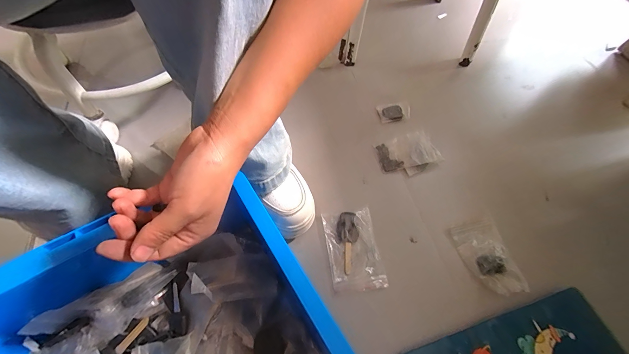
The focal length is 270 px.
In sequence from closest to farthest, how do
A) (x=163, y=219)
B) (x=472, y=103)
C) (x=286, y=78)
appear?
(x=163, y=219)
(x=286, y=78)
(x=472, y=103)

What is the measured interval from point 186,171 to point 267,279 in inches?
7.80

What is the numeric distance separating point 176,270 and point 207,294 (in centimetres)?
7.7

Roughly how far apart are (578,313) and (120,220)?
0.53 m

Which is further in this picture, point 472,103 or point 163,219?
point 472,103

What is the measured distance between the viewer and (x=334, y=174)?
48.1 cm

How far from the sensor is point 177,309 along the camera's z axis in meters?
0.32

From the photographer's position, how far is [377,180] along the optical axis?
1.552ft

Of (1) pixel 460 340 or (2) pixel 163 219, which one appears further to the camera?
(1) pixel 460 340

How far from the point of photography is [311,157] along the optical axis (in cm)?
50.7

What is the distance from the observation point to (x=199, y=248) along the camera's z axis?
0.34 m

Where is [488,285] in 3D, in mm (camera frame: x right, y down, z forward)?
(246, 154, 383)

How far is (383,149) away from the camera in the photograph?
50.4cm

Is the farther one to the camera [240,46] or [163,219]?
[240,46]

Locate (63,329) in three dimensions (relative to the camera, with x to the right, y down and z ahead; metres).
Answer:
(-0.293, 0.178, 0.315)

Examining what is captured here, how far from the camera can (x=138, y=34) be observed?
0.79 meters

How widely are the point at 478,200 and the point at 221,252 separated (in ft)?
1.65

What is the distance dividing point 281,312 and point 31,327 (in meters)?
0.25

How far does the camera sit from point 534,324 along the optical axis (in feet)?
1.15

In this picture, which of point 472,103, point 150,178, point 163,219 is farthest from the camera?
point 472,103

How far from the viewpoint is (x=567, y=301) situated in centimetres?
36.0

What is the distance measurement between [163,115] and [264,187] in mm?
325

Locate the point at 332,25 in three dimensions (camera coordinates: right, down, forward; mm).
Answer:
(15, -122, 218)
